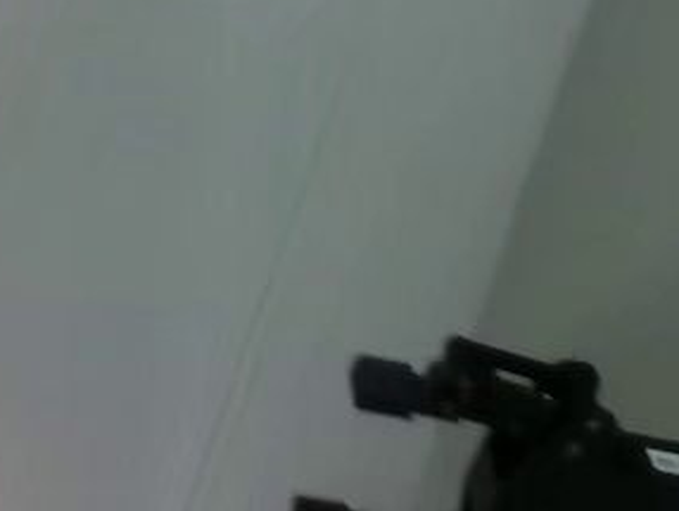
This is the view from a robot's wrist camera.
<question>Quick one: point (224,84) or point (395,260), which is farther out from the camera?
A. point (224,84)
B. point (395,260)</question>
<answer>B. point (395,260)</answer>
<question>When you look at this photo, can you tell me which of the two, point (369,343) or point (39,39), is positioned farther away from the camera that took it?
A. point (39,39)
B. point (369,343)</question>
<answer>B. point (369,343)</answer>
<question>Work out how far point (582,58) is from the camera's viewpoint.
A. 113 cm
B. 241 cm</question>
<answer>A. 113 cm</answer>
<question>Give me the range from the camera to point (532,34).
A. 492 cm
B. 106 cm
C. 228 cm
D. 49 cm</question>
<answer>B. 106 cm</answer>
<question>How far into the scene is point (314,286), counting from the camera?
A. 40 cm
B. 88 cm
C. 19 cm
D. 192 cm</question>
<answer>B. 88 cm</answer>
